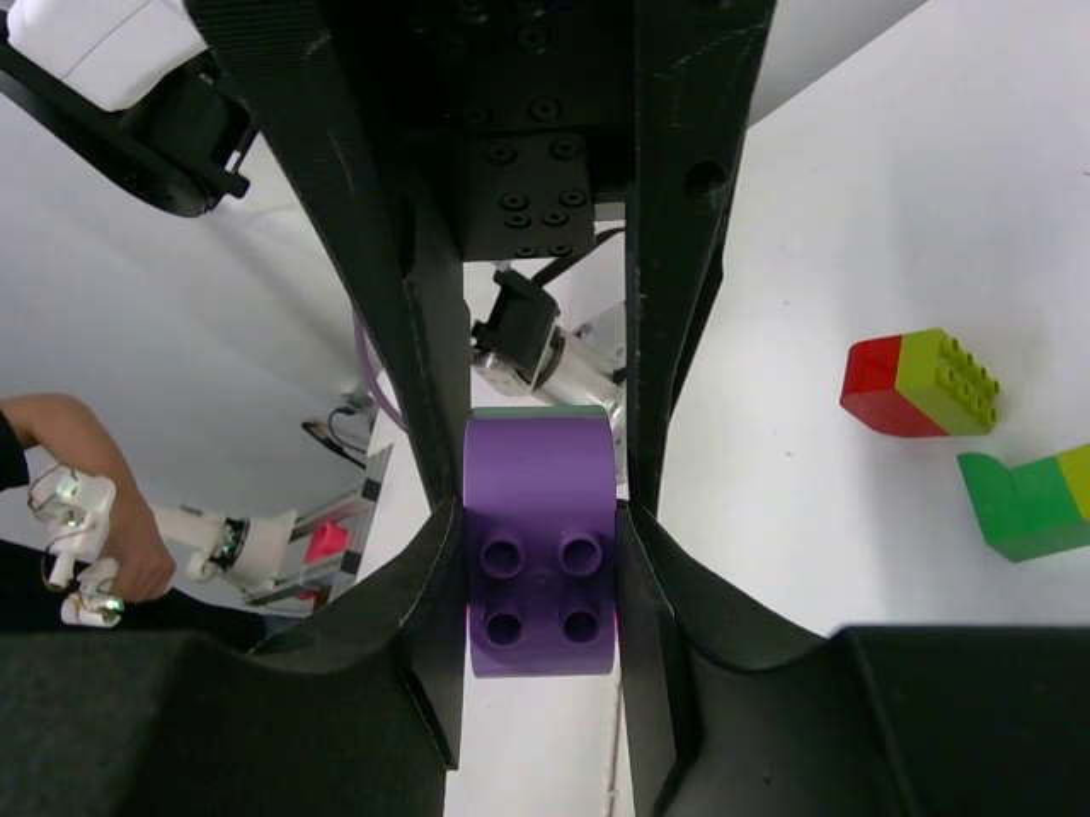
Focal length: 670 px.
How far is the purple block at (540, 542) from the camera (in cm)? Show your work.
Physical size ~ 5.7 cm
Endpoints: (537, 413), (544, 675)
Size in pixels = sqrt((544 - 537)**2 + (675 - 413)**2) = 262 px
Distance = focal length * physical size / size in pixels = 670 * 5.7 / 262 = 14.6 cm
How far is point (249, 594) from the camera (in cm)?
113.3
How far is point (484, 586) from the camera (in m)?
0.14
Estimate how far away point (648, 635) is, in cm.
9.4
